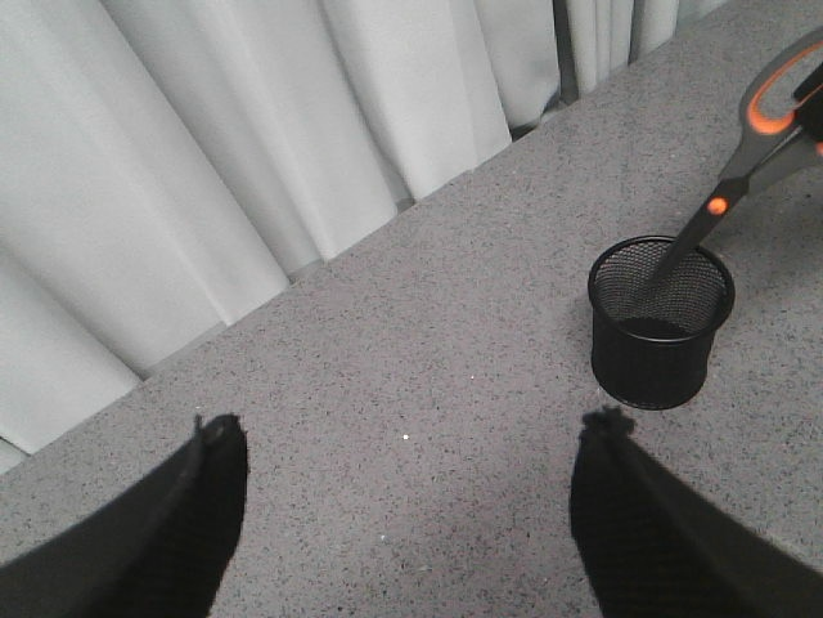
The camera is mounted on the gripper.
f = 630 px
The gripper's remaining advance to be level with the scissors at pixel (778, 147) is 10 in.
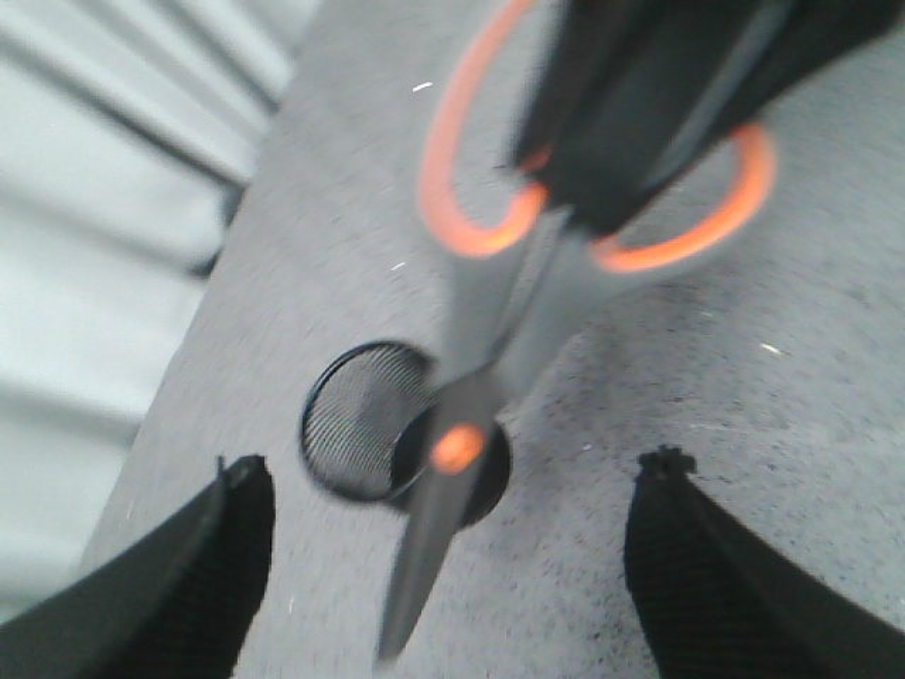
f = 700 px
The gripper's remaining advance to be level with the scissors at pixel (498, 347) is 3 in.
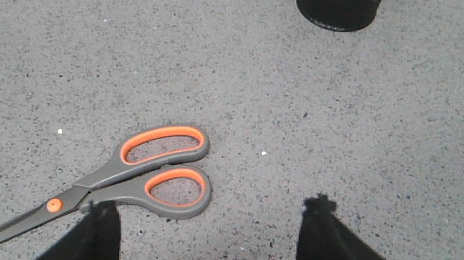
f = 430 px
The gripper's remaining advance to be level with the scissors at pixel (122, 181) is 7 in.
